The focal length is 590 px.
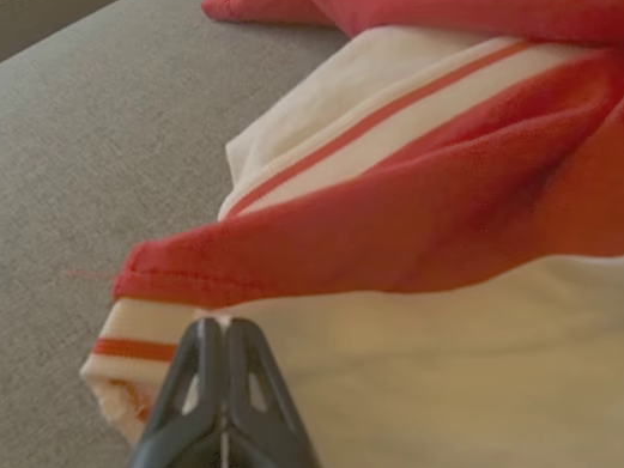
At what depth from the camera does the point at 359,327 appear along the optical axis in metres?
0.116

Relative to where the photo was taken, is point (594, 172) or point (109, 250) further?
point (109, 250)

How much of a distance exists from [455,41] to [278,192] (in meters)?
0.056

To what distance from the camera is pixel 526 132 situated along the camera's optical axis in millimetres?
121

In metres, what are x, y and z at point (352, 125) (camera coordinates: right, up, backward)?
(0.008, 0.024, -0.135)

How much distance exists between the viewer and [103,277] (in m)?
0.142

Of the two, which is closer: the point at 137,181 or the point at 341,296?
the point at 341,296

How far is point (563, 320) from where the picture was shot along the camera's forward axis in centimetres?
11.2

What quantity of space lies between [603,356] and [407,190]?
4.5cm

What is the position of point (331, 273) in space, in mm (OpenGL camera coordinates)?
(4, -8, -117)

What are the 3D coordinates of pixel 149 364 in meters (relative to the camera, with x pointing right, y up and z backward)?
(-0.031, -0.025, -0.107)

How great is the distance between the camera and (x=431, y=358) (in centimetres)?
11.3

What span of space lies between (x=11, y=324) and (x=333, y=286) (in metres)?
0.081

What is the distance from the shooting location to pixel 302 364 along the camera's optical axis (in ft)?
0.363

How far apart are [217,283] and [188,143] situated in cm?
7.6

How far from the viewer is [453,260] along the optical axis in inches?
4.84

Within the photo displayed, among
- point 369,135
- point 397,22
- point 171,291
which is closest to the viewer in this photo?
point 171,291

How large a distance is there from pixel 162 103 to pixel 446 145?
10.4 centimetres

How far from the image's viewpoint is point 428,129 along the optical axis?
0.128 m

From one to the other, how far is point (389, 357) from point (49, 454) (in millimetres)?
72

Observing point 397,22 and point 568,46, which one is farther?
point 397,22

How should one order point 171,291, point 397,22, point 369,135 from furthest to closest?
point 397,22, point 369,135, point 171,291

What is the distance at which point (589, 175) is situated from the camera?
12.0cm
